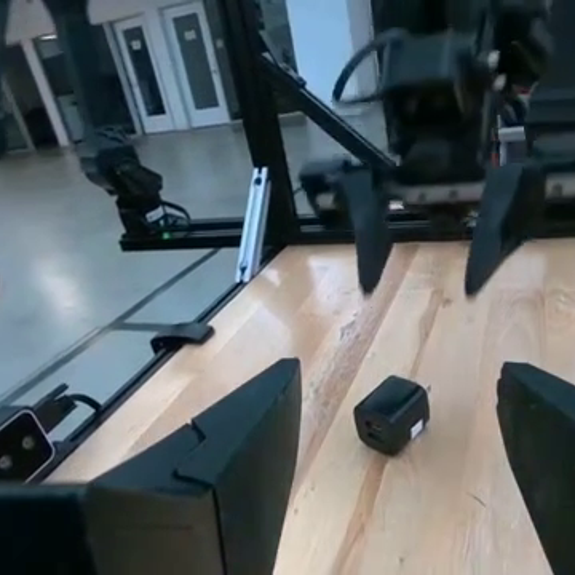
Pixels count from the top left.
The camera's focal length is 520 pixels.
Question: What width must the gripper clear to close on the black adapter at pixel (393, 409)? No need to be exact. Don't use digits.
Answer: fifty millimetres

